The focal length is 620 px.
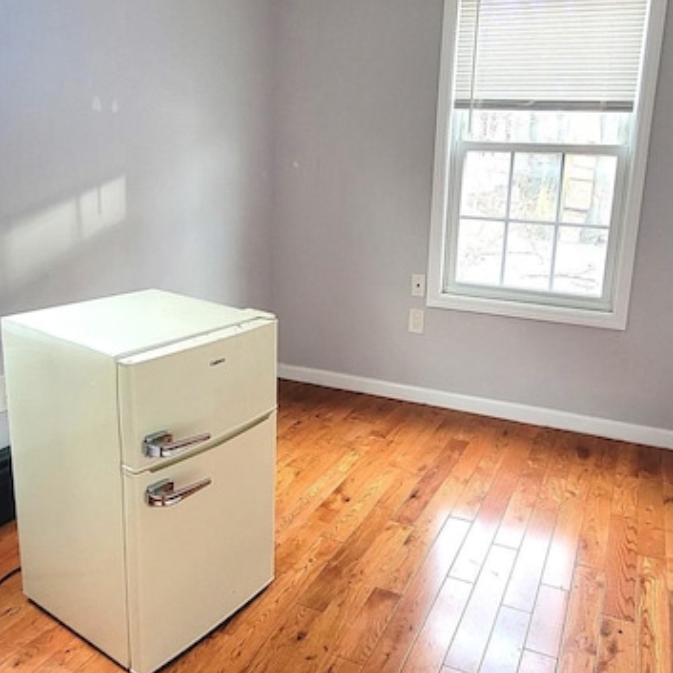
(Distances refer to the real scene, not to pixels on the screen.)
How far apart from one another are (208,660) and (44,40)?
203cm

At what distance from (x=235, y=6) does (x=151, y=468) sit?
2.45 meters

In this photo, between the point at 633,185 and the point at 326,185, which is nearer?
the point at 633,185

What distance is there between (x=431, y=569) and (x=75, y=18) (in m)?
2.29

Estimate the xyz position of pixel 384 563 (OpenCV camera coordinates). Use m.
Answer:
(0.16, 0.74, 2.06)

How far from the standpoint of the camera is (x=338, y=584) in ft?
6.42

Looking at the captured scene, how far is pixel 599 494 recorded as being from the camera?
2482mm

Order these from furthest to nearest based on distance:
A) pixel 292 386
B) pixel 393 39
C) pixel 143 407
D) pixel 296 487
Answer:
1. pixel 292 386
2. pixel 393 39
3. pixel 296 487
4. pixel 143 407

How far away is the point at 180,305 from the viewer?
1778 millimetres

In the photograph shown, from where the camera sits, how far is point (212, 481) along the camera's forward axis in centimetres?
162

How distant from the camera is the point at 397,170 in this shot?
315 centimetres

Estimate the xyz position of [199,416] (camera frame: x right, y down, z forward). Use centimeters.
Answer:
(-33, 19, 154)

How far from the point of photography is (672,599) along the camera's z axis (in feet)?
6.25

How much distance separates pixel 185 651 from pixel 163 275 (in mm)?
1642

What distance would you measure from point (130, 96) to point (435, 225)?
5.02 ft

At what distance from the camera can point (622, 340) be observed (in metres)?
2.86

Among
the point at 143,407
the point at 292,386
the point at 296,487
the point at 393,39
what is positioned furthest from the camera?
the point at 292,386

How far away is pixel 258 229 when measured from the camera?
3.44 metres

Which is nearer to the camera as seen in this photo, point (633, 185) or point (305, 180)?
point (633, 185)

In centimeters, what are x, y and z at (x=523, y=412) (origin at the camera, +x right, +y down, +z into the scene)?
(97, 39, 315)

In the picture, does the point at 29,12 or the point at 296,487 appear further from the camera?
the point at 296,487

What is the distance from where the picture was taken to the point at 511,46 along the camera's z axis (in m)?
2.78

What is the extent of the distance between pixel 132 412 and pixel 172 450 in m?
0.14
